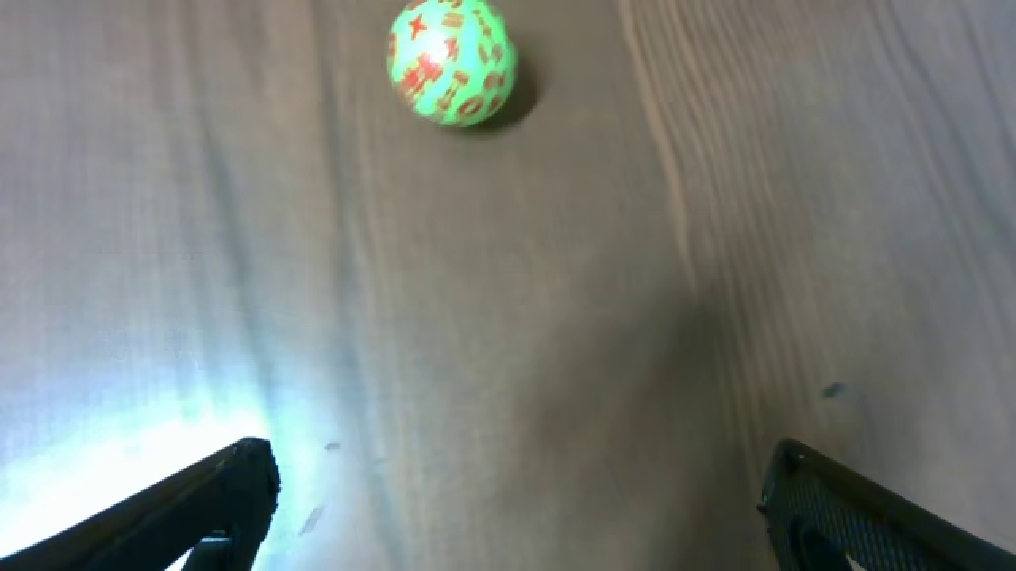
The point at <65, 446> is 0.0 in above the table.
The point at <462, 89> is 1.9 in above the table.
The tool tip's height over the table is 7.0 in.
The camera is 10.9 in above the table.
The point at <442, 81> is 2.1 in above the table.
